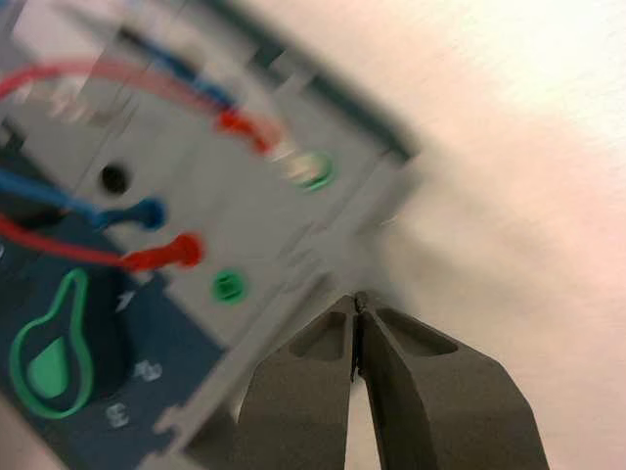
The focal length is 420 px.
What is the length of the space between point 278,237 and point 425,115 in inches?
4.82

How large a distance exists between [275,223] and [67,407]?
0.13 m

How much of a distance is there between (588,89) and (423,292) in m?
0.14

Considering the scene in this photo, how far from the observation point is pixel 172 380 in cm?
19.2

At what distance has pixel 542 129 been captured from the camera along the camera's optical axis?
0.708 feet

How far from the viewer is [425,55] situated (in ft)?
0.76

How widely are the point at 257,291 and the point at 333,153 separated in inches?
2.55

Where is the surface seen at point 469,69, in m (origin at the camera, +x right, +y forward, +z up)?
(0.086, 0.225, 0.092)

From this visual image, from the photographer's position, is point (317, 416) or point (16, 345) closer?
point (317, 416)

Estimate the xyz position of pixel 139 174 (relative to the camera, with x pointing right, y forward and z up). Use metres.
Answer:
(-0.077, 0.189, 0.027)

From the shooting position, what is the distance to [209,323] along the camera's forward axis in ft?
0.60

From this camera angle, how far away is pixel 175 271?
187mm

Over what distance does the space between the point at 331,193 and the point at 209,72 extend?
0.243 feet

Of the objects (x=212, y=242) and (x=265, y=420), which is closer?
(x=265, y=420)

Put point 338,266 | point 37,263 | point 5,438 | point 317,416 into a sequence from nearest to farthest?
point 317,416 < point 338,266 < point 37,263 < point 5,438

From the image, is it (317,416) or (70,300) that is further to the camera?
(70,300)

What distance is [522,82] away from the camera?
8.55 inches

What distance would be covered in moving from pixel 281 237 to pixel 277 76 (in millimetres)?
65

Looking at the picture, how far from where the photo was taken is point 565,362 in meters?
0.22

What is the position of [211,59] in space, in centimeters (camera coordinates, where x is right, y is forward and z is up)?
(-4.2, 17.6, 7.4)

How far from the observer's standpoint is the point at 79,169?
199 millimetres

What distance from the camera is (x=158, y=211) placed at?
18.7cm

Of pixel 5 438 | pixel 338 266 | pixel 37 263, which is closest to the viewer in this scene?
pixel 338 266
